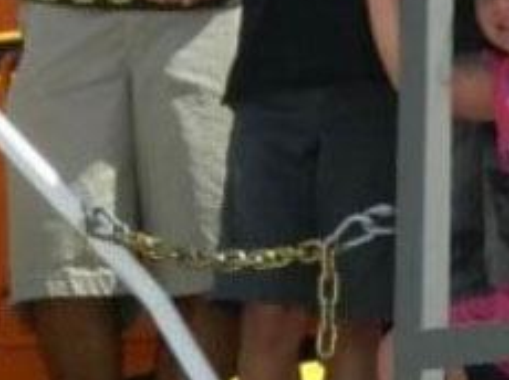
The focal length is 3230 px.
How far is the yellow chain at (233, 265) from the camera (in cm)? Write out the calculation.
Edges: (86, 224), (349, 250)
Actual size ≈ 32.3 cm
Apparent size = √((349 − 86)² + (250 − 224)²) = 264 px
Depth = focal length × actual size ÷ apparent size = 3230 × 32.3 ÷ 264 = 395.2 cm
